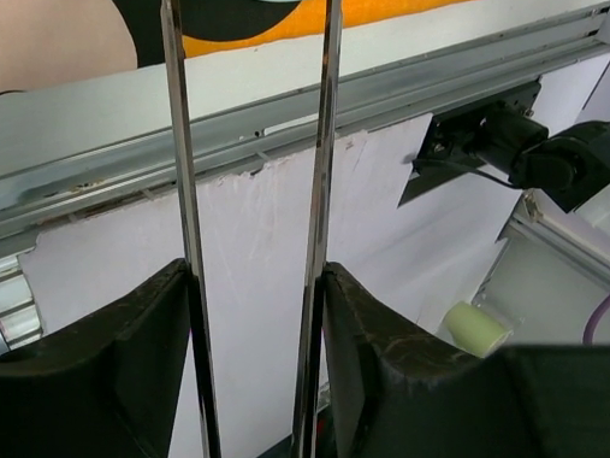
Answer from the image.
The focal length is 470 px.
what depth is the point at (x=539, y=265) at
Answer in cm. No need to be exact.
89
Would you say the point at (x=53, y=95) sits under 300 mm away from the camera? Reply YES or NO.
YES
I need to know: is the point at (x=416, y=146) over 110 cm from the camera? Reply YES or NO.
NO
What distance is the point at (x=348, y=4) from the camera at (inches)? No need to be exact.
12
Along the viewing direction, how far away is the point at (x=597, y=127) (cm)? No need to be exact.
47
